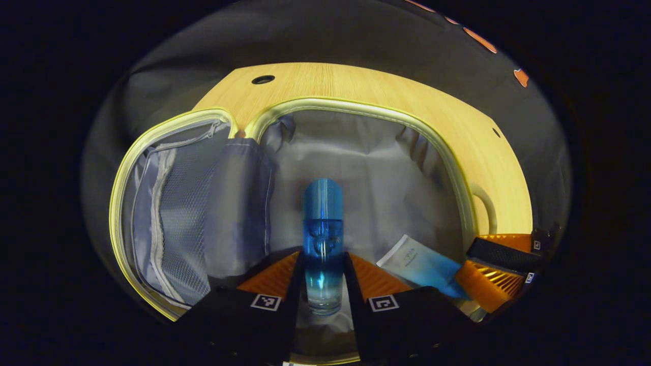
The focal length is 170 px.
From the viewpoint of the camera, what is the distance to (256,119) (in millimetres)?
137

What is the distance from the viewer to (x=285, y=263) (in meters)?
0.12

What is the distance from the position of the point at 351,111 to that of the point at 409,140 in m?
0.08

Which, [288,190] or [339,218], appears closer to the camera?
[339,218]

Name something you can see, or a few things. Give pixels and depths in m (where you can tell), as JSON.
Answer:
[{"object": "clear blue bottle", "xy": [322, 229]}, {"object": "open suitcase", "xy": [366, 109], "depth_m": 0.163}, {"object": "wooden table", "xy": [356, 84], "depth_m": 0.311}, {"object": "flat blue-white tube", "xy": [419, 264], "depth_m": 0.138}]

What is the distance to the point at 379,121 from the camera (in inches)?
6.75

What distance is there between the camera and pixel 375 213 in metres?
0.17

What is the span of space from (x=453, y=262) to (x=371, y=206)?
0.12 metres

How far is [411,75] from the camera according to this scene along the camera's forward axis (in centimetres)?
34.0

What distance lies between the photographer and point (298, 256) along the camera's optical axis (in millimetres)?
130

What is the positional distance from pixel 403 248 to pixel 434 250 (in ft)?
0.13

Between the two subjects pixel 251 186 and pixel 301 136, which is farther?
pixel 301 136

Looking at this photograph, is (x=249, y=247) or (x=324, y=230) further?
(x=324, y=230)

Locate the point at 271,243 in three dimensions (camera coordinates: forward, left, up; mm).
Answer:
(150, 55, -66)

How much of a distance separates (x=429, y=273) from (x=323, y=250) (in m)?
0.12

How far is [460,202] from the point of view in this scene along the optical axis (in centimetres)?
12.4

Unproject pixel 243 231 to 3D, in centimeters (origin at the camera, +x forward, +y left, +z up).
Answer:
(10.0, 5.8, -3.6)

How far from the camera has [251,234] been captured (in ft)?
0.36
